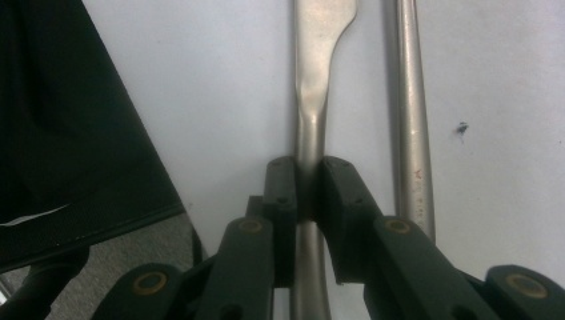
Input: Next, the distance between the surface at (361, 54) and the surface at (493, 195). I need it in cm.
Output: About 7.9 centimeters.
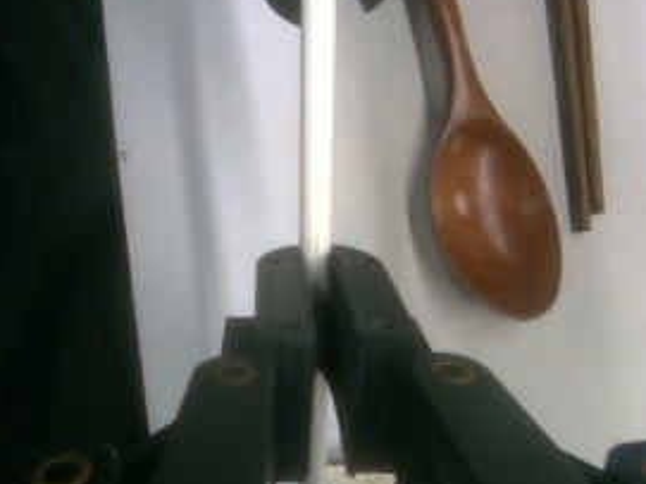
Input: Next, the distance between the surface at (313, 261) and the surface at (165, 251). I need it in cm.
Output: About 8.3 centimeters.
